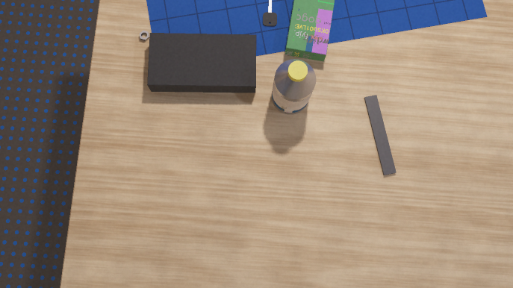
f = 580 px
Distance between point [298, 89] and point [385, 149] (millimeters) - 217 mm
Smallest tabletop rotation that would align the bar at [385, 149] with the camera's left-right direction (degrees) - 78°
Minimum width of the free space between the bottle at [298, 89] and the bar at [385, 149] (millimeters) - 100 mm
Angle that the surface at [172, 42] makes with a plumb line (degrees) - 90°
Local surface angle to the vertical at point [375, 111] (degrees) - 90°
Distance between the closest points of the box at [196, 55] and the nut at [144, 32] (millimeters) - 10 mm
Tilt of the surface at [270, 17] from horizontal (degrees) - 0°
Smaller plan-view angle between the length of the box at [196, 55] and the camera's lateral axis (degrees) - 0°
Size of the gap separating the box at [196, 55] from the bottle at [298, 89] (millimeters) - 29 mm
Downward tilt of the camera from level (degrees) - 80°
